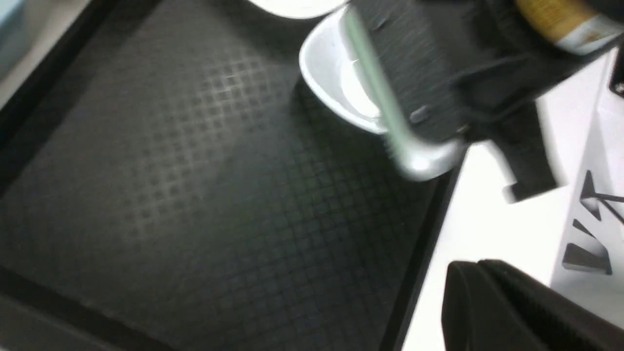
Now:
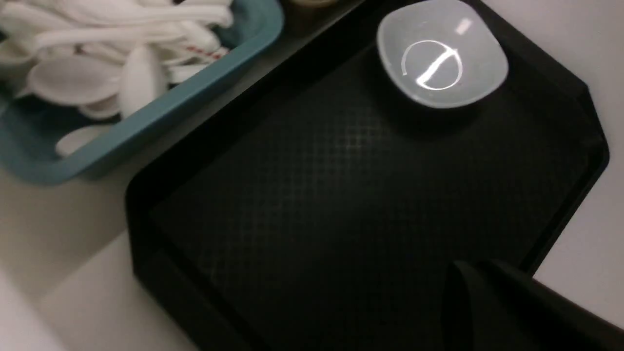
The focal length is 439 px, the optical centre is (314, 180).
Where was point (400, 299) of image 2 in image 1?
[326, 253]
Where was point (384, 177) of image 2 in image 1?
[272, 115]
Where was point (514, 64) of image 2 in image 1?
out of view
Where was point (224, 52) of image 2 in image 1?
out of view
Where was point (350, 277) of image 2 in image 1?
[261, 247]
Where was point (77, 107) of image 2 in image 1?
out of view
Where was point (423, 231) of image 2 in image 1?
[333, 168]
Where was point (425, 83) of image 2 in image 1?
out of view
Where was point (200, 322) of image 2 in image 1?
out of view
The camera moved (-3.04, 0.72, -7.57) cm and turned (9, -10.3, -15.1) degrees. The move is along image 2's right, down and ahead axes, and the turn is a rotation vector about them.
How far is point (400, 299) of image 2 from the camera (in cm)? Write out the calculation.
Match in image 1: (326, 253)
Lens distortion: small
Corrected for the turn = (326, 253) rotated by (-9, 10.3, 15.1) degrees = (377, 339)
Shift in y = 339 - 299 = 40 px
Pixels from centre = 339 - 180 = 159 px
Depth = (focal length · move down - pixels from centre · move ahead) / shift = (439 · 0.72 - 159 · (-7.57)) / 40 = (316.08 - (-1203.63)) / 40 = 1519.71 / 40 = 38.0 cm
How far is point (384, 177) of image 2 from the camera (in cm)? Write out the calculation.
Match in image 1: (272, 115)
Lens distortion: small
Corrected for the turn = (272, 115) rotated by (-9, 10.3, 15.1) degrees = (360, 186)
Shift in x = 360 - 384 = -24 px
Pixels from centre = 360 - 314 = 46 px
Depth = (focal length · move right - pixels from centre · move ahead) / shift = (439 · (-3.04) - 46 · (-7.57)) / (-24) = (-1334.56 - (-348.22)) / (-24) = -986.34 / (-24) = 41.1 cm
